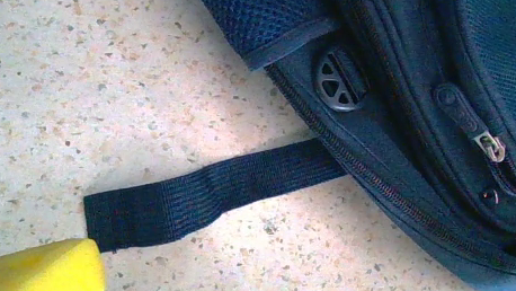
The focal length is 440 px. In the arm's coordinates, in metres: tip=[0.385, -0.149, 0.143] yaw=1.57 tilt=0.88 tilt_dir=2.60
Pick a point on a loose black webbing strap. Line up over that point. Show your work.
Loose black webbing strap: at (211, 192)
Spot straight below the gripper: (171, 239)
Offset right in the picture ~ 0.017 m
Offset up in the picture ~ 0.022 m
Picture right, in the arm's axes = (cos(yaw), sin(yaw)) = (cos(1.57), sin(1.57)) = (0.001, 1.000)
Picture up, in the arm's axes = (-sin(yaw), cos(yaw)) = (-1.000, 0.001)
Move = offset right * picture right + offset up * picture up = 0.017 * (0.001, 1.000) + 0.022 * (-1.000, 0.001) = (-0.022, 0.017) m
Target = tip + move = (0.385, -0.149) + (-0.022, 0.017) = (0.363, -0.132) m
Length of the move = sqrt((-0.022)**2 + 0.017**2) = 0.028 m
Lined up before moving (within 0.02 m)? 0.028 >= 0.02, so no
